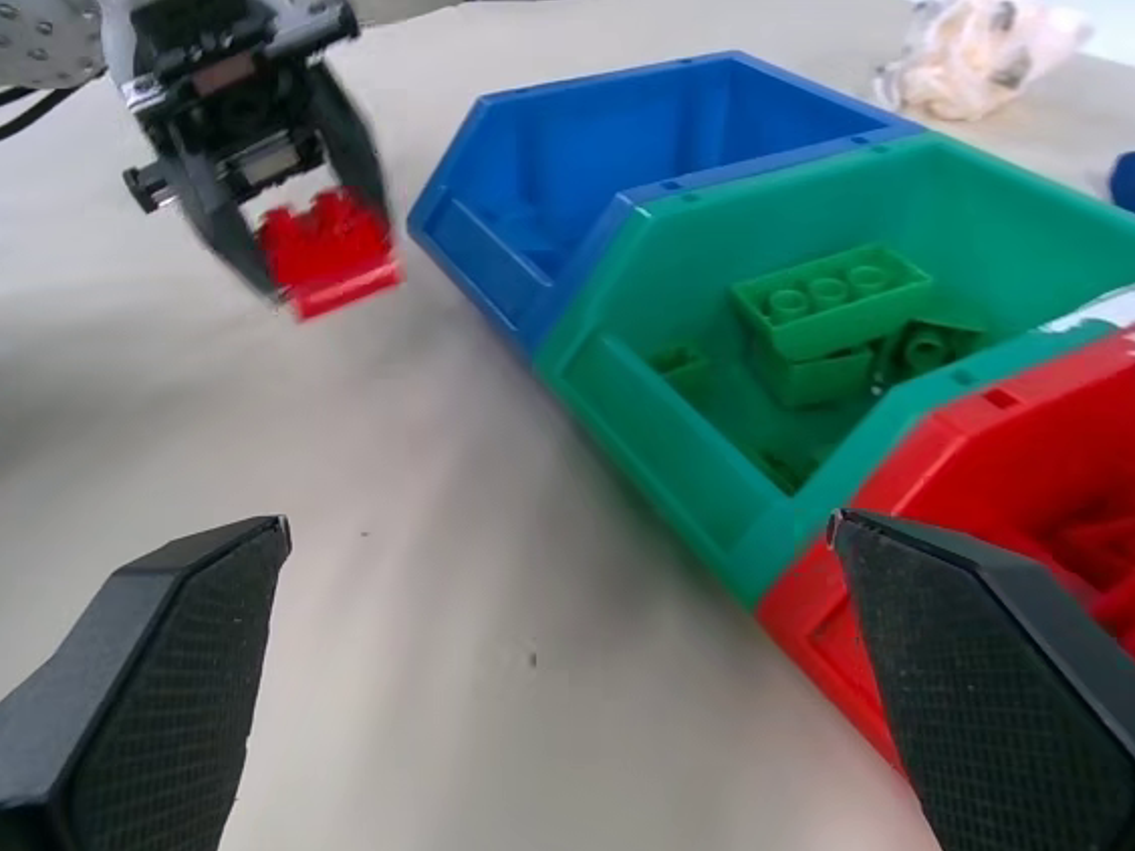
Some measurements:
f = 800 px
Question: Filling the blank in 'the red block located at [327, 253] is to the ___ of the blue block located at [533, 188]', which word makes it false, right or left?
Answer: Right.

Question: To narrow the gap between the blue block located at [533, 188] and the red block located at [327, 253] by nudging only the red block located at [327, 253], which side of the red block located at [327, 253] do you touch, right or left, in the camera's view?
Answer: Left.

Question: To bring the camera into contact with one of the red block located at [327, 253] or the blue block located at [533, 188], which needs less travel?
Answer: The red block.

